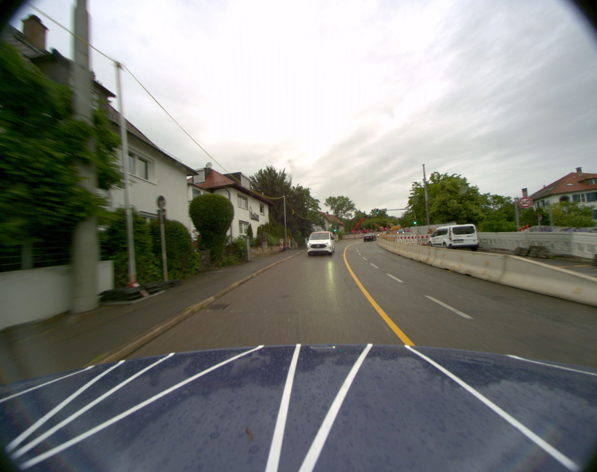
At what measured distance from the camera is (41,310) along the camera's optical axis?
410 cm

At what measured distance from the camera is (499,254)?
41.5 ft

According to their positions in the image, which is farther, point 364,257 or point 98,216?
point 364,257

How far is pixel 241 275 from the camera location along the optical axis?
9.17 meters

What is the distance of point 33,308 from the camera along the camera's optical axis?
3969 mm

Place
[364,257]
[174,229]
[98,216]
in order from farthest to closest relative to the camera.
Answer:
1. [364,257]
2. [174,229]
3. [98,216]

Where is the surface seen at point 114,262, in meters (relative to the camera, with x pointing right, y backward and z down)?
(-4.98, -5.73, 0.71)

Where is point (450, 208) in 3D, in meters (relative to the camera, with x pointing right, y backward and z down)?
(18.38, -25.45, -3.26)

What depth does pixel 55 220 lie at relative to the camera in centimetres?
401

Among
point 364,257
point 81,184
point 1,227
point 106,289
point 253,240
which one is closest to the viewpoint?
point 1,227

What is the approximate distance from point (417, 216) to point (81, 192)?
4870 centimetres

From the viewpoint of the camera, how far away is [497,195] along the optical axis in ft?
173

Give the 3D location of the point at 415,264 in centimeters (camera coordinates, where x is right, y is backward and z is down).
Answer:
(616, -1107, 147)

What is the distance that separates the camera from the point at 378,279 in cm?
803

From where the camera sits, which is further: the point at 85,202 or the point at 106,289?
the point at 106,289

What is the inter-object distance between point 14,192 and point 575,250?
1710 cm

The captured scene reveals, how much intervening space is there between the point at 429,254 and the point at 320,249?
845 centimetres

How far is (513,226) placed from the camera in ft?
115

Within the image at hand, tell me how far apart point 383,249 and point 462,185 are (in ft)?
52.3

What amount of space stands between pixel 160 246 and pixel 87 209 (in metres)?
2.90

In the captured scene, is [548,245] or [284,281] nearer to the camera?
[284,281]

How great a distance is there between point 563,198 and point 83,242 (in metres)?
66.6

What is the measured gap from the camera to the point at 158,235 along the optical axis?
7.22 m
